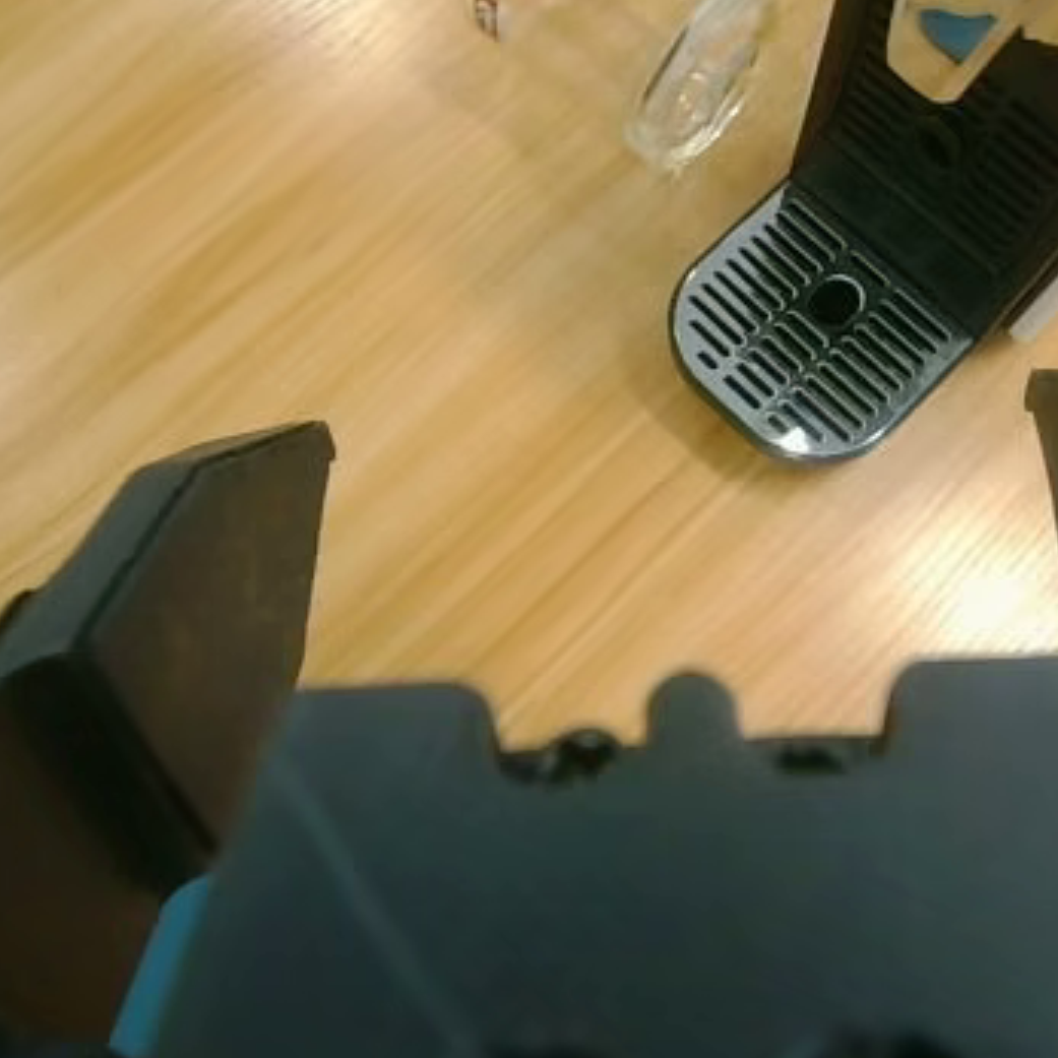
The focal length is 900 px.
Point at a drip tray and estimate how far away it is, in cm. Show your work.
Position in the image: (806, 339)
Edges: (712, 250), (897, 423)
Size in the image = sqrt((897 - 712)^2 + (423 - 250)^2) = 253 px
Physical size: about 8.1 cm
Depth = focal length * physical size / size in the image = 900 * 8.1 / 253 = 28.8 cm
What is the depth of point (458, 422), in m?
0.303
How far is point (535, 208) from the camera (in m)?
0.324
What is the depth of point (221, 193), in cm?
32.0
